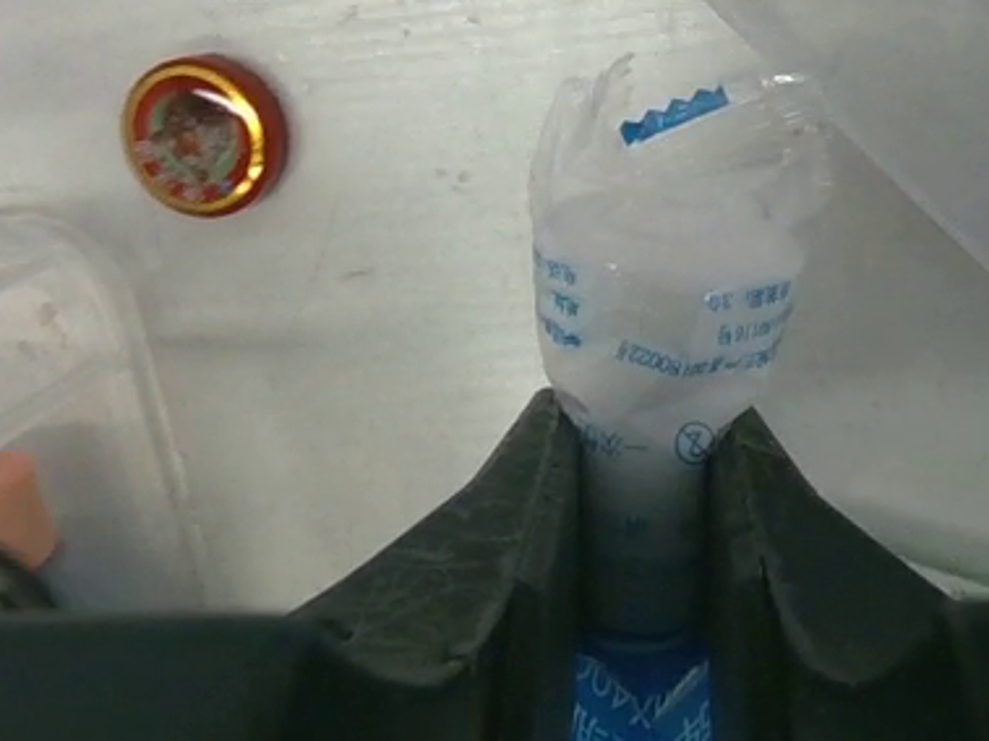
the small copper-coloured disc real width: 3cm.
